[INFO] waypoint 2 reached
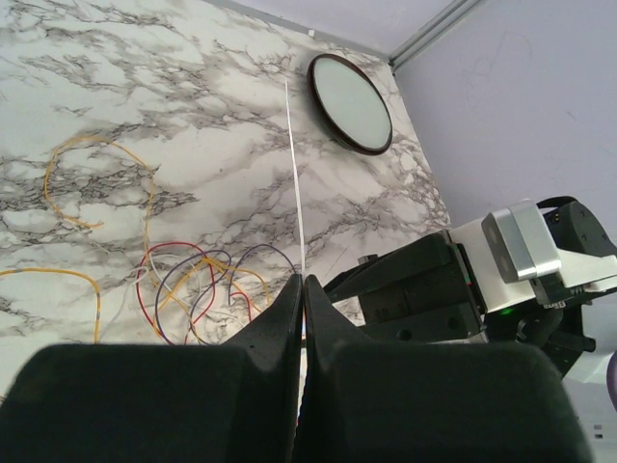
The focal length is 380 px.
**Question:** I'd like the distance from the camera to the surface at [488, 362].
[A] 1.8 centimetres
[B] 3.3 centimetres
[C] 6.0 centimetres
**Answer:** B

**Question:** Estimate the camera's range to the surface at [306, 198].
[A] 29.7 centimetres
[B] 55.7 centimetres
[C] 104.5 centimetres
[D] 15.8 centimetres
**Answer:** B

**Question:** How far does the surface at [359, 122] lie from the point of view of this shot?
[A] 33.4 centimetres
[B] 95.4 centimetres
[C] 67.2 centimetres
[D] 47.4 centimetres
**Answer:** C

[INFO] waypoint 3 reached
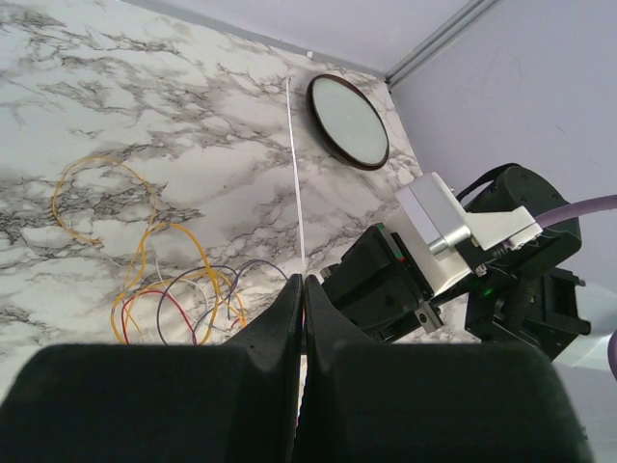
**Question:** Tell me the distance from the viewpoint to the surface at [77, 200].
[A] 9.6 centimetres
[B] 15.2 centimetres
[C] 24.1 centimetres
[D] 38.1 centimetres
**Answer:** D

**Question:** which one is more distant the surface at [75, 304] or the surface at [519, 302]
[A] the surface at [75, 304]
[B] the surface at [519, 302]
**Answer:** A

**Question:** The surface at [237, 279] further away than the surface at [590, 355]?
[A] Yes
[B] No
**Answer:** A

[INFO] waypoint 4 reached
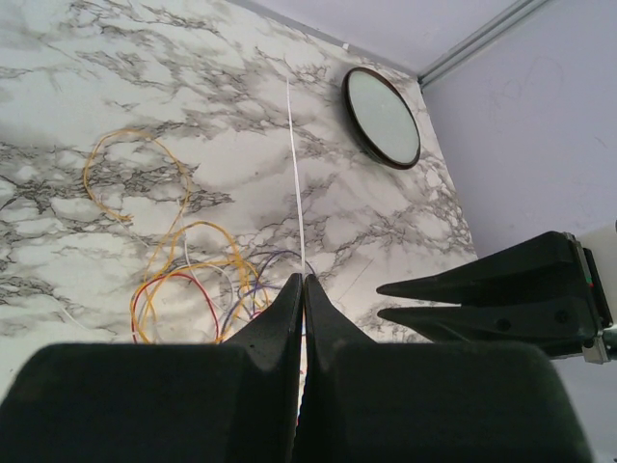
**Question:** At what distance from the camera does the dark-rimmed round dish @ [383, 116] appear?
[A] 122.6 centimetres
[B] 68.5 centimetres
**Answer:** B

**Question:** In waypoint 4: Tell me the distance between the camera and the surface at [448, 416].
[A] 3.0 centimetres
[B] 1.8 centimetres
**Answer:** A

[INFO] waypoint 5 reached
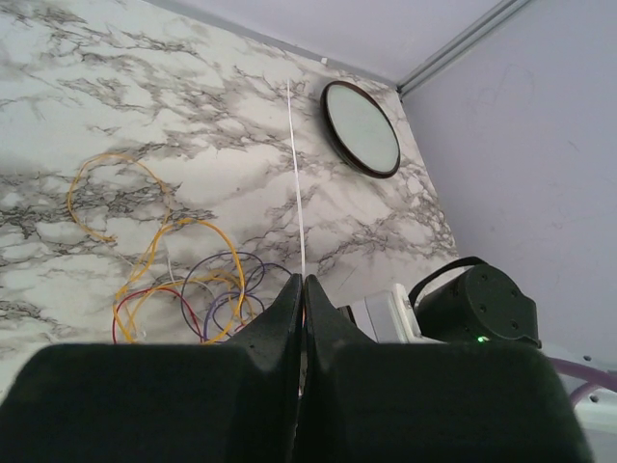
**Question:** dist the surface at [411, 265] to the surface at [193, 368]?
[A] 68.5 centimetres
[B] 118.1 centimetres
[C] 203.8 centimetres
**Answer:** A

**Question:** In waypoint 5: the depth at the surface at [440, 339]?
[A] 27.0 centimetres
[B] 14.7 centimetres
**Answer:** A

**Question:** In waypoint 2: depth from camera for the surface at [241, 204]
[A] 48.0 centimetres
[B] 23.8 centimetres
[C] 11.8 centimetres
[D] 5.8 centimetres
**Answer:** A

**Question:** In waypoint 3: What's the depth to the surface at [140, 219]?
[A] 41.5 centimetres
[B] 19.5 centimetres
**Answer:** A

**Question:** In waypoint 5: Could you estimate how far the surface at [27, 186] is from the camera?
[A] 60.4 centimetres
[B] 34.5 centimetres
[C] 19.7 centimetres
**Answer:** B

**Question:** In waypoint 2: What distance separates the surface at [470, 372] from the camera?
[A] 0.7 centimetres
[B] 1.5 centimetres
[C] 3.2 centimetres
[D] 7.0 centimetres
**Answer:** C

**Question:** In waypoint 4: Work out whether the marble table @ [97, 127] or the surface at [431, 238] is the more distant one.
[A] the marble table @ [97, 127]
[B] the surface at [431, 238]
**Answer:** B

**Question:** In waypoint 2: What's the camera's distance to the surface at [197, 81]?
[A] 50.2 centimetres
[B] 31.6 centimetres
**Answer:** A

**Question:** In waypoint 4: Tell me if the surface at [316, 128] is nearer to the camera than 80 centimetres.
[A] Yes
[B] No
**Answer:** A

